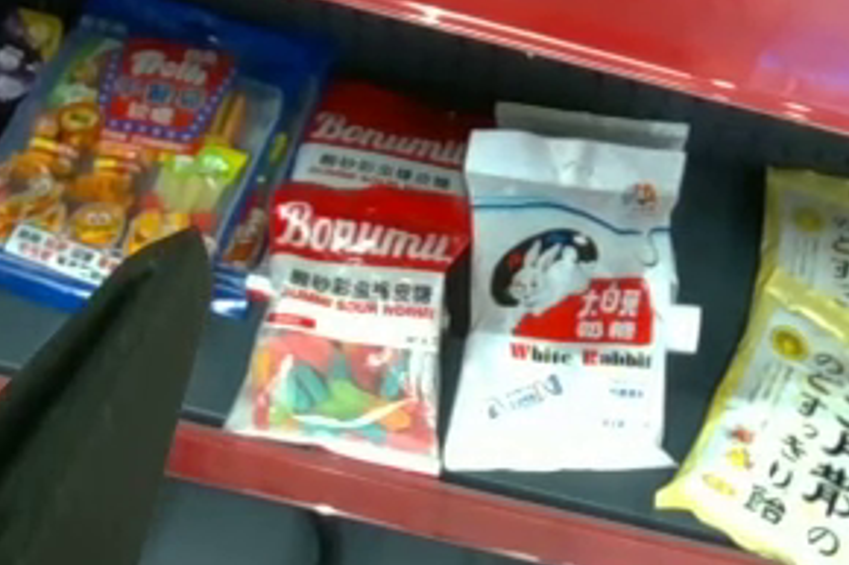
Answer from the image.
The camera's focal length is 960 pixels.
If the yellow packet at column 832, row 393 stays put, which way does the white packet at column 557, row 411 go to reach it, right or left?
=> right
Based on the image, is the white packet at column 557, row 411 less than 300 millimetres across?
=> yes
